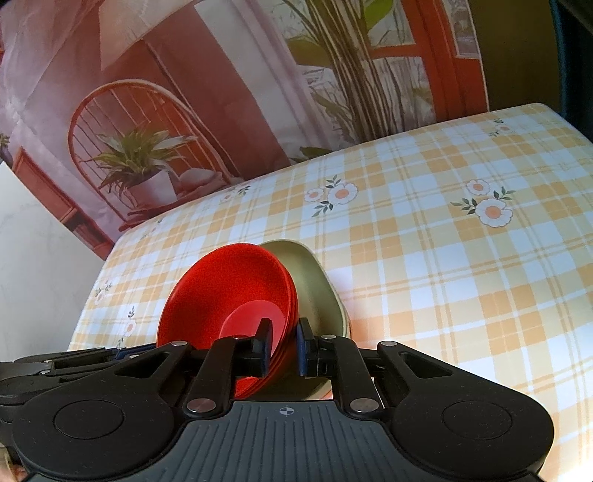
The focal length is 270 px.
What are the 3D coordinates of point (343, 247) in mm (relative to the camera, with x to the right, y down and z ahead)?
(61, -11, 276)

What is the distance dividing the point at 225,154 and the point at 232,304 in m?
0.403

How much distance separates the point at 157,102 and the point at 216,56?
5.93 inches

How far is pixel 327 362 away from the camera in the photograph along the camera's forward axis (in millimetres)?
95

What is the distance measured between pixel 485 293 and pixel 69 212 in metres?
1.050

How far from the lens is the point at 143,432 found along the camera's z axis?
0.043m

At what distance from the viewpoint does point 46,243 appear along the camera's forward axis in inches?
32.49

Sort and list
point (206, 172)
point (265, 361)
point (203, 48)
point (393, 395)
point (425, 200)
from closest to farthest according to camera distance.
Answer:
point (393, 395)
point (265, 361)
point (425, 200)
point (203, 48)
point (206, 172)

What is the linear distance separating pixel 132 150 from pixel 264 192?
35.5 centimetres

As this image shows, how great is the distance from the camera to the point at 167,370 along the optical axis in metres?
0.069

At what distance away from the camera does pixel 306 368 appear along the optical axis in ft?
0.326

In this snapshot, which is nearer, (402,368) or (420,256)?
(402,368)

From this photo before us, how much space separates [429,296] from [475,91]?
37.9 centimetres

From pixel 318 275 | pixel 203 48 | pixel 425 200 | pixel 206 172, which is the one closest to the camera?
pixel 318 275

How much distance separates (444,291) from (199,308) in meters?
0.198

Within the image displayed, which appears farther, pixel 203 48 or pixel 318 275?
pixel 203 48

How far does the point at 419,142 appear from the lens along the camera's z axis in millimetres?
323

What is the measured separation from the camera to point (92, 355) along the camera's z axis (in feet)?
0.586

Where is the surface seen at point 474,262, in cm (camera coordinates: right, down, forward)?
(16.3, 0.3, 19.6)

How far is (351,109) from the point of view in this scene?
407mm

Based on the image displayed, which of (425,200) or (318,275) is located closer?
(318,275)

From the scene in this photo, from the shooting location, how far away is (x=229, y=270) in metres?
0.209

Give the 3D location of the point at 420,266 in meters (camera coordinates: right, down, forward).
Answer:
(0.120, 0.007, 0.221)
